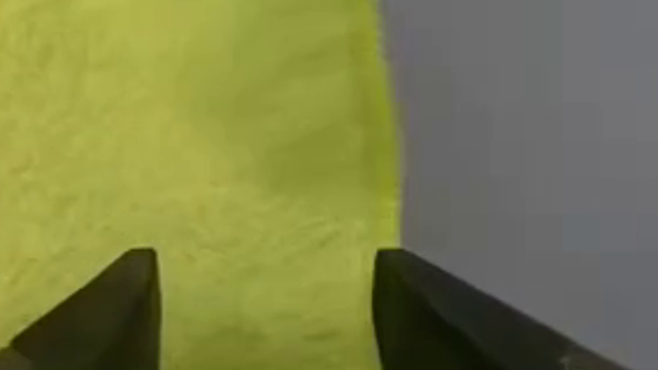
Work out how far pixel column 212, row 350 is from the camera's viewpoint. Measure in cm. 12.0 centimeters
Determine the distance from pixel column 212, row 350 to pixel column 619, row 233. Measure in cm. 10.6 centimeters
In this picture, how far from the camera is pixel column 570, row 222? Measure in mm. 177 millimeters
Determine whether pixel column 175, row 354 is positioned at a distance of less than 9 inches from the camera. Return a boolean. true
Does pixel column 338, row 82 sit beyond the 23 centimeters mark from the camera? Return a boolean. false
